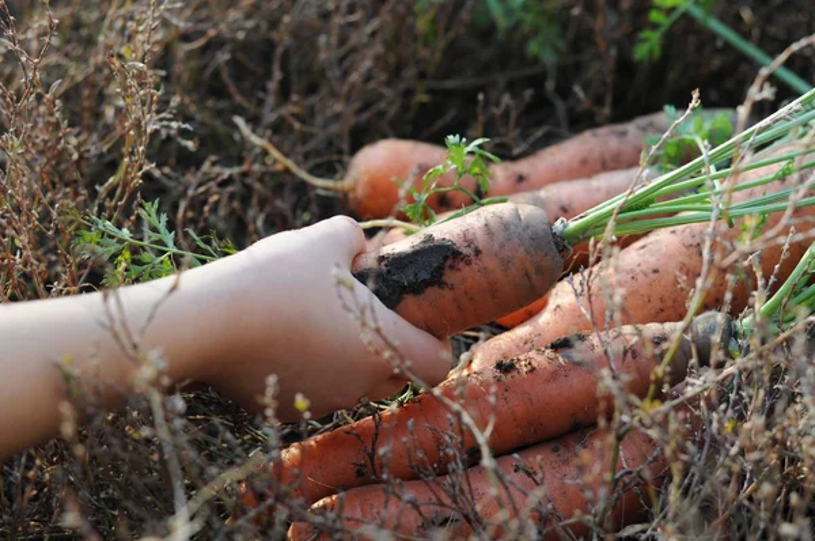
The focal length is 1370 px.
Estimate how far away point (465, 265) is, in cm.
48.1
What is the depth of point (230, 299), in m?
0.44
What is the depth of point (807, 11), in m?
0.71
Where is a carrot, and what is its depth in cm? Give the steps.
Position in the image: (508, 176)
Edge pixels: (256, 143), (720, 110)
Size in pixels = sqrt((720 - 256)^2 + (143 - 110)^2) = 465 px
Real size: about 22.3 cm
Distance = focal length * real size / size in pixels = 1370 * 22.3 / 465 = 65.7 cm
